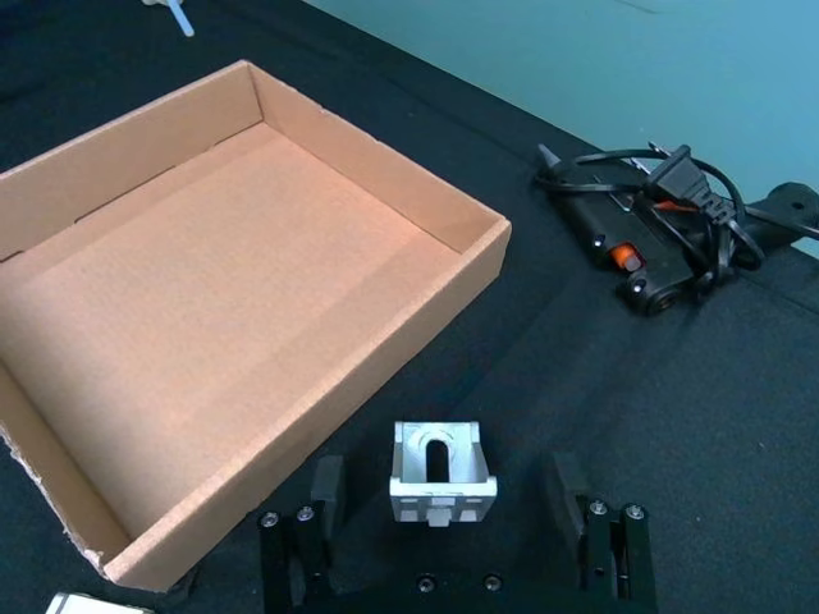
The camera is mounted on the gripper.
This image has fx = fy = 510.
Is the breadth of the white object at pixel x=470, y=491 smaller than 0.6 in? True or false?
false
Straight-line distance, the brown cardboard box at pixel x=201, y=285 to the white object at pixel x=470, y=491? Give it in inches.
7.0 in
